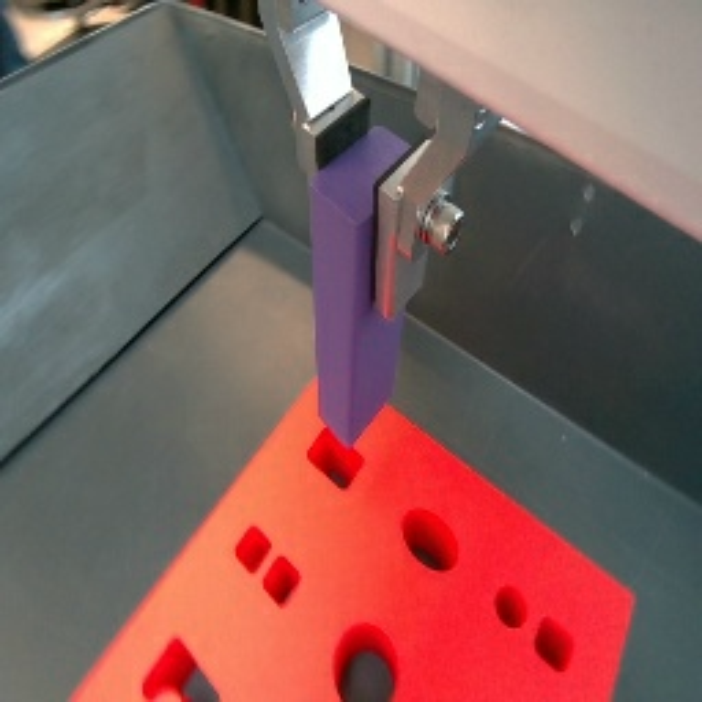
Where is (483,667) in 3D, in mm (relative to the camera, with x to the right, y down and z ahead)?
(77, 129, 231)

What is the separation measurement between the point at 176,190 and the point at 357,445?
306mm

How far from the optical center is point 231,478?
348 mm

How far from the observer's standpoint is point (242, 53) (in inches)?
17.28

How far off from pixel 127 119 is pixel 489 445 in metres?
0.43

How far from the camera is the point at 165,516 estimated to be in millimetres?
334

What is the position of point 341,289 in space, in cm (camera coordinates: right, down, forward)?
(-0.1, -1.6, 14.8)

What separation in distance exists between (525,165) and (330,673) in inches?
11.39

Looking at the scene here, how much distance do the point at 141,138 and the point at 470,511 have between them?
0.42 metres

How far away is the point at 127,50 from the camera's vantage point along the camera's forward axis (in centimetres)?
44.7

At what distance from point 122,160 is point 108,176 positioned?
0.02 metres

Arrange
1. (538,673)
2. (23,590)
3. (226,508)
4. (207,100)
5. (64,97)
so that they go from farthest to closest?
(207,100) → (64,97) → (23,590) → (226,508) → (538,673)

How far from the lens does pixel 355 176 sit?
13.5 centimetres

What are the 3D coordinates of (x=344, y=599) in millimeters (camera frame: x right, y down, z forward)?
(1, 110, 251)

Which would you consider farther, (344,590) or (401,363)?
(401,363)

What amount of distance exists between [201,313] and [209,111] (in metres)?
0.18

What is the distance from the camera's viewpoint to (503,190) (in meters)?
0.33

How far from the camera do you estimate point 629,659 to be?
0.27 metres

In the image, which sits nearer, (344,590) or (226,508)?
(344,590)

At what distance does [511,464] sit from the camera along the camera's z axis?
34.3 centimetres

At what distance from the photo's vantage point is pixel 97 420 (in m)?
0.38

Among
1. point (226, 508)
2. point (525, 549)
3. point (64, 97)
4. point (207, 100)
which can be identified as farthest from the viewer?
point (207, 100)

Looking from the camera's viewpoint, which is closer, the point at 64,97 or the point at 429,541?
the point at 429,541
